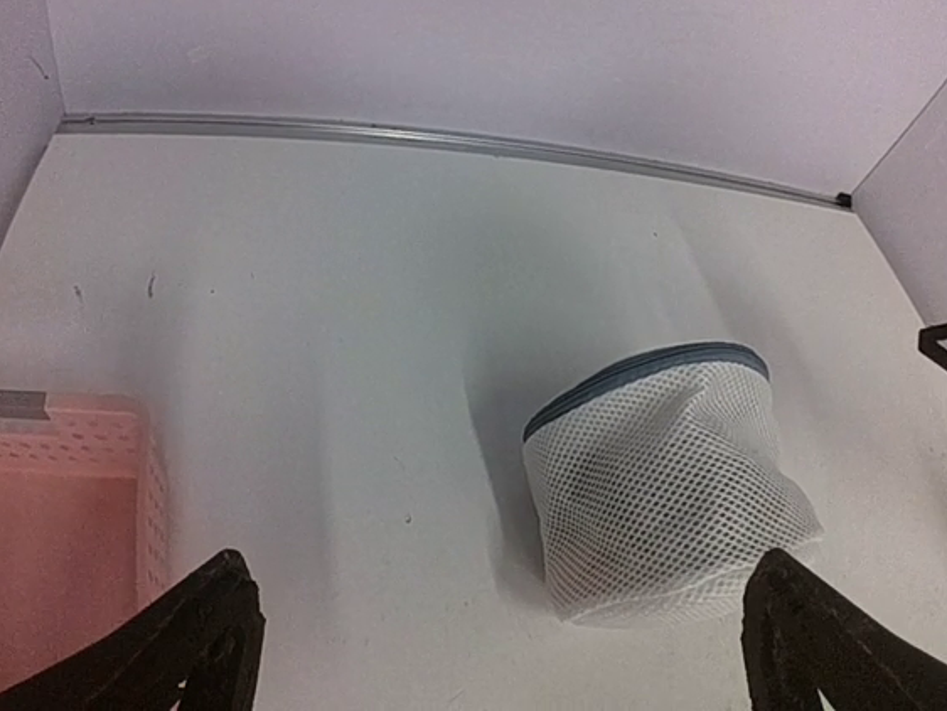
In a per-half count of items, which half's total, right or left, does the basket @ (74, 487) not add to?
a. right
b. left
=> a.
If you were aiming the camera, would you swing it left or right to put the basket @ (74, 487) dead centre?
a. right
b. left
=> b.
